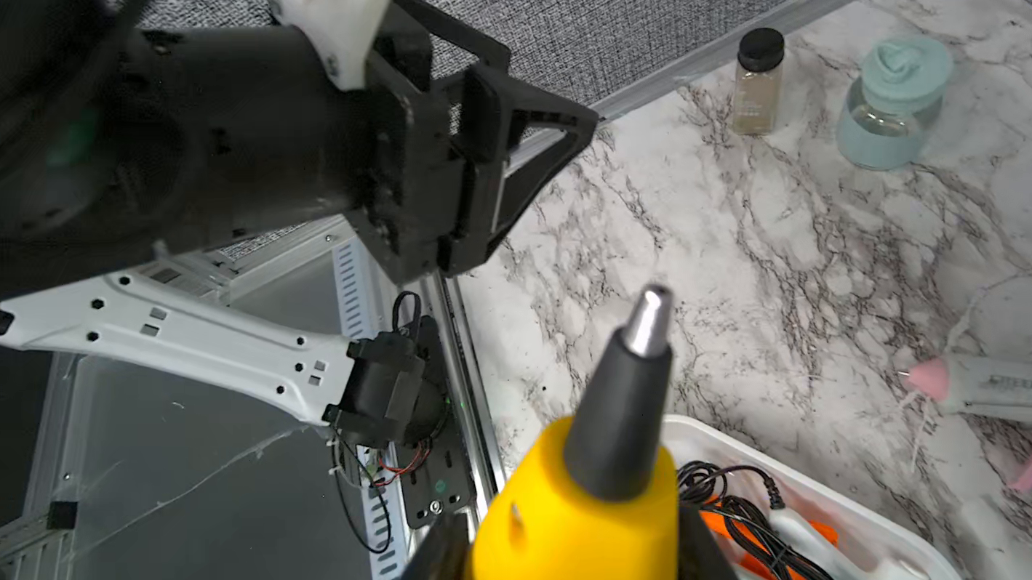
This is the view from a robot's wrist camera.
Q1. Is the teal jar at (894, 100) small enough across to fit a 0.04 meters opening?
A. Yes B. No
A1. B. No

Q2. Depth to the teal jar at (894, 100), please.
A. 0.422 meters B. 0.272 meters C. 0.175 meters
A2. A. 0.422 meters

